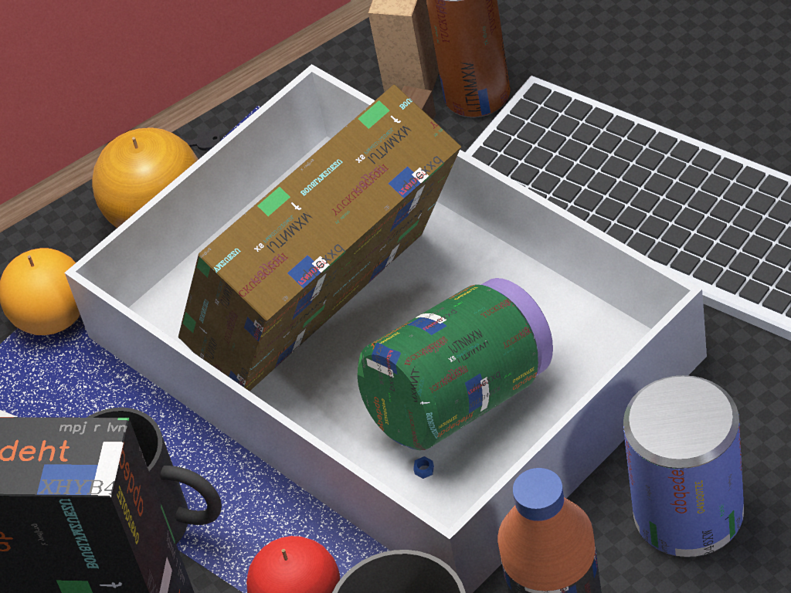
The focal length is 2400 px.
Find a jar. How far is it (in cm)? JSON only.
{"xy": [454, 363], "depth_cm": 161.5}
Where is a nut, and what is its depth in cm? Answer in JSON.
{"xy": [421, 463], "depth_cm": 167.1}
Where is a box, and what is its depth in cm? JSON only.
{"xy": [404, 43], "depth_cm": 185.5}
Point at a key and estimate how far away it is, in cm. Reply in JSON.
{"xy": [205, 140], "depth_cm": 190.9}
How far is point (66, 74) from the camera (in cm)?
292.3
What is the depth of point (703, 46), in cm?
190.3
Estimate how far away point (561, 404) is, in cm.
169.0
